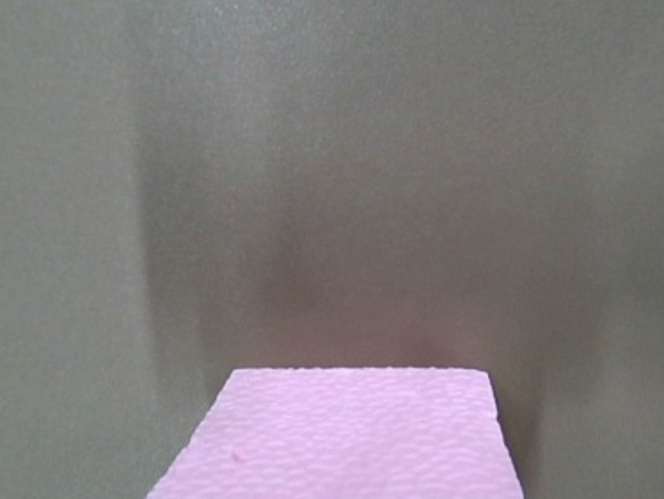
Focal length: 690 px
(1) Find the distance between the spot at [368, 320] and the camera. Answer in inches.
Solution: 6.3 inches
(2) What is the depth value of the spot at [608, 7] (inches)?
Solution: 5.6 inches
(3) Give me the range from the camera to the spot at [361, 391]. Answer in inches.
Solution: 5.7 inches
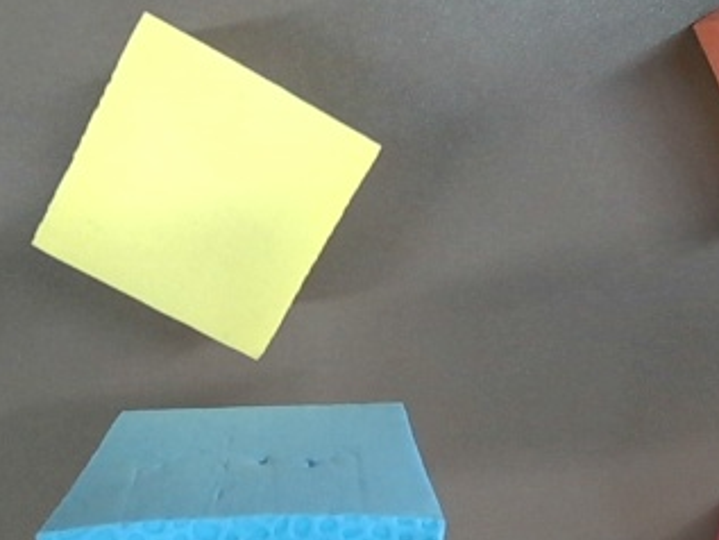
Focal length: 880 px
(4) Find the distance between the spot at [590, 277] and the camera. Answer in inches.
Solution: 10.9 inches
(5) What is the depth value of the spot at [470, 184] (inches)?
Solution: 10.6 inches
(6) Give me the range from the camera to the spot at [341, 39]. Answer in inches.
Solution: 10.2 inches
